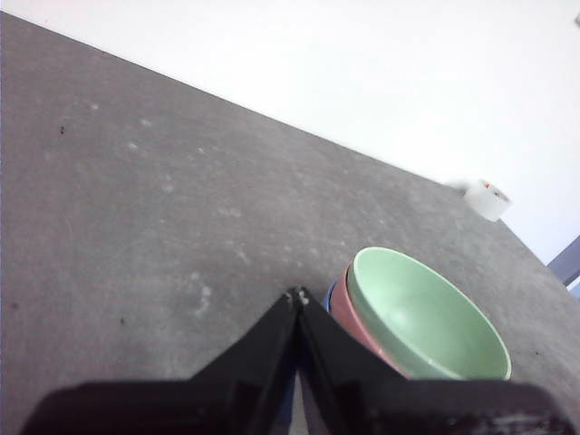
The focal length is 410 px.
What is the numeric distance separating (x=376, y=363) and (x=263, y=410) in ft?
0.080

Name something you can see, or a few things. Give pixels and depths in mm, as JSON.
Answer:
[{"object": "red bowl", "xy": [355, 319], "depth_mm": 311}, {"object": "small white roll", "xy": [488, 200], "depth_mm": 1093}, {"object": "green bowl", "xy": [425, 317], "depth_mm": 418}]

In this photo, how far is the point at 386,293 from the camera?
421mm

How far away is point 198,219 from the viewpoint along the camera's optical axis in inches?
18.83

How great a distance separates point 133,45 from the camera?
0.716 metres

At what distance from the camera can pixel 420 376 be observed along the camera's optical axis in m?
0.286

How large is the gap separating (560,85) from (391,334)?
3.356 feet

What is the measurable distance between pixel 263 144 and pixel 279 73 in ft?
0.564

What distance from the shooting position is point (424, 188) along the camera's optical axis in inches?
40.68

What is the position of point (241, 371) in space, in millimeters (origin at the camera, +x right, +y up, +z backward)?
(-11, -30, -81)

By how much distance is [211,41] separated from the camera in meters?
0.743

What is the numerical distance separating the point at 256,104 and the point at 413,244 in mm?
419

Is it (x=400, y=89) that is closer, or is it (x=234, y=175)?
(x=234, y=175)

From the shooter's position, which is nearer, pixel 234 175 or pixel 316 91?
pixel 234 175

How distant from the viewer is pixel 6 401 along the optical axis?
24.8cm

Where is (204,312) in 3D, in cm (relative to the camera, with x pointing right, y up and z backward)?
(-8.5, -8.6, -37.7)

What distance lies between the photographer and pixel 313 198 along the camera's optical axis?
67.6cm

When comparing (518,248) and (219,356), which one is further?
(518,248)
